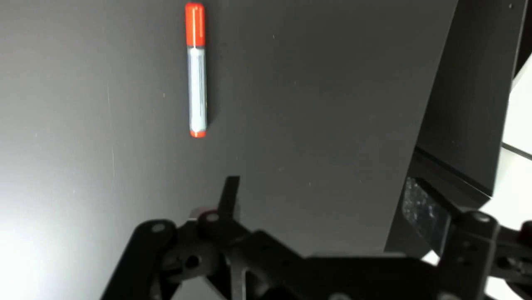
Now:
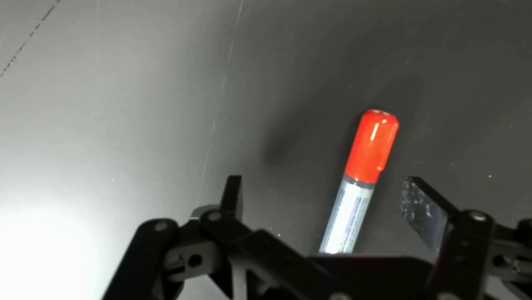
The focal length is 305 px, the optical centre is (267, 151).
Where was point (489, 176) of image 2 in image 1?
[273, 42]
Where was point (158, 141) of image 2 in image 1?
[66, 48]
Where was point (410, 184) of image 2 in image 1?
on the gripper
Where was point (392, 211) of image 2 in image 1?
[225, 74]
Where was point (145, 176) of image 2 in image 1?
[64, 73]
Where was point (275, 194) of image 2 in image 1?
[150, 73]
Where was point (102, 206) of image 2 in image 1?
[41, 98]
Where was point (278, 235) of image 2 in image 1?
[160, 100]
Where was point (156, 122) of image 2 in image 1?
[61, 36]
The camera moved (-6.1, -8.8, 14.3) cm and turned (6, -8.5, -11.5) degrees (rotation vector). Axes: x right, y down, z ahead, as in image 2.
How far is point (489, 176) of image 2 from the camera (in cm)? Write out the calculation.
Match in image 1: (273, 42)
Lens distortion: small
With the camera's turn undone = (273, 42) rotated by (-6, 8.5, 11.5) degrees = (336, 83)
Parallax in x = 336 − 489 = -153 px
Pixels from centre = 336 − 267 = 69 px
Depth = (focal length × move right − pixels from centre × move ahead) / parallax = (305 × (-6.1) − 69 × 14.3) / (-153) = (-1860.5 − 986.7) / (-153) = -2847.2 / (-153) = 18.6 cm
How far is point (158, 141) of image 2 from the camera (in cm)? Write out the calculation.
Match in image 1: (66, 48)
Lens distortion: small
With the camera's turn undone = (66, 48) rotated by (-6, 8.5, 11.5) degrees = (149, 59)
Parallax in y = 59 − 141 = -82 px
Pixels from centre = 59 − 151 = -92 px
Depth = (focal length × move down − pixels from centre × move ahead) / parallax = (305 × (-8.8) − (-92) × 14.3) / (-82) = (-2684 − (-1315.6)) / (-82) = -1368.4 / (-82) = 16.7 cm
